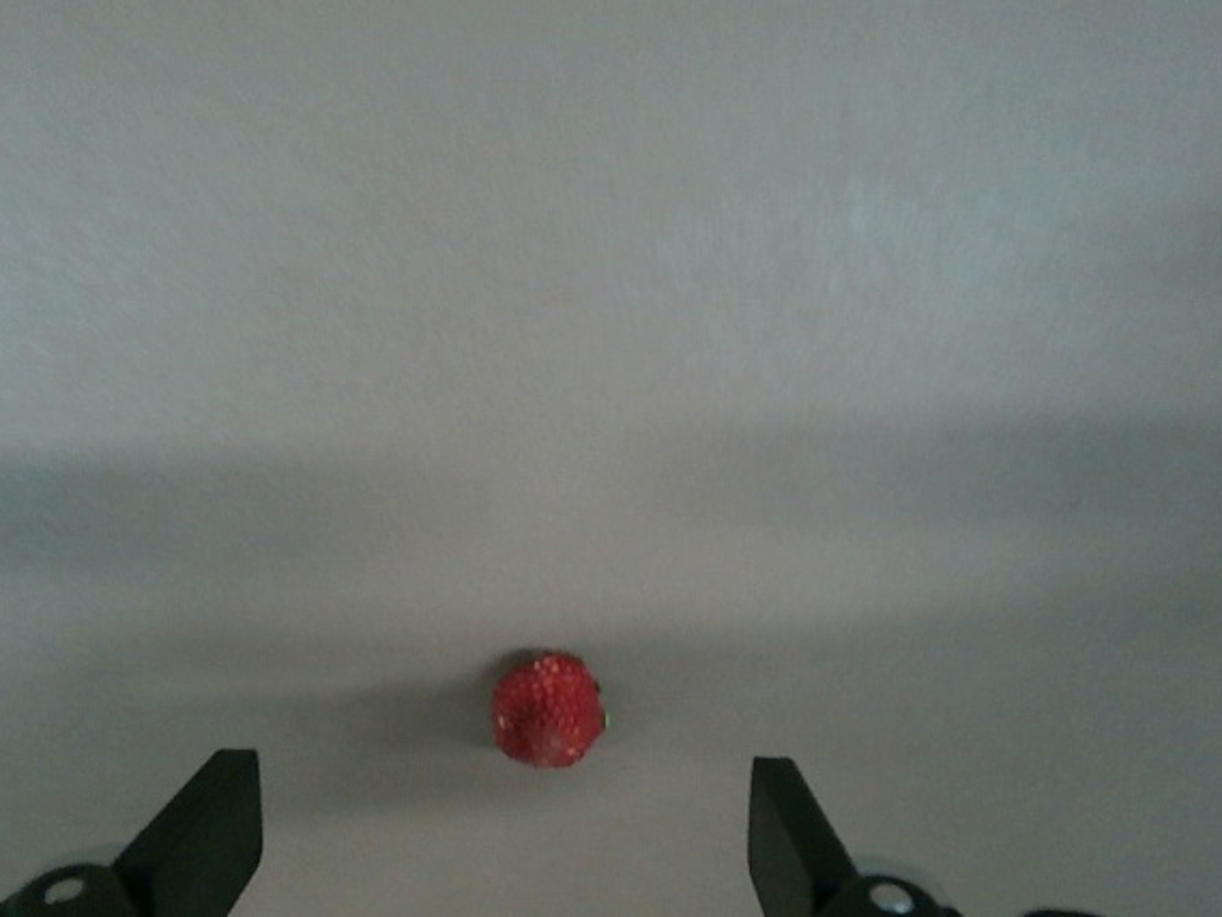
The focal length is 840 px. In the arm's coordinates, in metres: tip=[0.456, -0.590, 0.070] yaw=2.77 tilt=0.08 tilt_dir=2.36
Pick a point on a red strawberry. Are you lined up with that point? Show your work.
Red strawberry: pixel (544, 707)
Spot straight below the gripper: (504, 707)
Gap right in the image: about 0.010 m
Gap up in the image: about 0.001 m
Image right, in the arm's axes = (cos(yaw), sin(yaw)) = (cos(2.77), sin(2.77)) = (-0.932, 0.363)
Image up, in the arm's axes = (-sin(yaw), cos(yaw)) = (-0.363, -0.932)
Move = gap right * image right + gap up * image up = 0.010 * (-0.932, 0.363) + 0.001 * (-0.363, -0.932) = (-0.010, 0.003) m
Goal = tip + move = (0.456, -0.590) + (-0.010, 0.003) = (0.446, -0.587) m
Distance to move = sqrt((-0.010)^2 + 0.003^2) = 0.010 m
Lined up (within 0.02 m)? 0.010 < 0.02, so yes
